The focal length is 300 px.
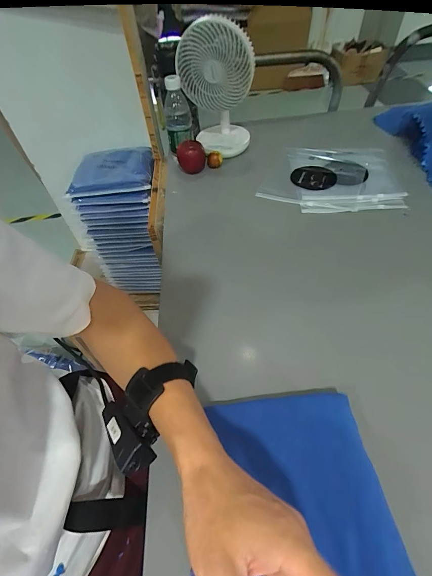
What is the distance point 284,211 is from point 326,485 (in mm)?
465

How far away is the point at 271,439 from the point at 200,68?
643mm

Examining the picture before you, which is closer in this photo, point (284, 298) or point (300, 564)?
point (300, 564)

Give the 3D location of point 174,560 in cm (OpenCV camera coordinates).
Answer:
(-4.1, 26.4, 28.8)

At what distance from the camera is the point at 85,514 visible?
0.34 metres

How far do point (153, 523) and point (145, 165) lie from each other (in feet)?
2.20

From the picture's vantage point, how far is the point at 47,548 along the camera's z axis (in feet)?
0.87

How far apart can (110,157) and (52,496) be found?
2.175ft

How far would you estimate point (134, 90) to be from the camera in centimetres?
62.6

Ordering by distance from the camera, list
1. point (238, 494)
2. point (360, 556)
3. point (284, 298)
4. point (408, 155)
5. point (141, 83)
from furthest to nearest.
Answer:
point (408, 155), point (141, 83), point (284, 298), point (360, 556), point (238, 494)

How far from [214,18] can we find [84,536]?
79.7 cm

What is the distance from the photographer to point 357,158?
0.66 metres

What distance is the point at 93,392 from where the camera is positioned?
47.8cm

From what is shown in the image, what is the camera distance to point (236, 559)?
0.609 feet

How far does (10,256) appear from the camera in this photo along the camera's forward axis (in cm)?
26.8

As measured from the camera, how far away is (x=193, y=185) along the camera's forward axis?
660 millimetres

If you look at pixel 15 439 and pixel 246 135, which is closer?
pixel 15 439

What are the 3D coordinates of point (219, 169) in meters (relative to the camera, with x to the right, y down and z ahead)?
(0.008, -0.276, 0.688)

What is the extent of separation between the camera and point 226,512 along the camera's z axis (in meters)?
0.20

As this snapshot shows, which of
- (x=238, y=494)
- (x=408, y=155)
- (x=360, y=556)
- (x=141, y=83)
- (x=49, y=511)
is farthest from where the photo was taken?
(x=408, y=155)

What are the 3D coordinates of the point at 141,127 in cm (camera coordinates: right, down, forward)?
(-17.2, -37.0, 68.0)

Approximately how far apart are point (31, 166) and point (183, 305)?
23.10 inches

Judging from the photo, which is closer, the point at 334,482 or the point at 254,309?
the point at 334,482
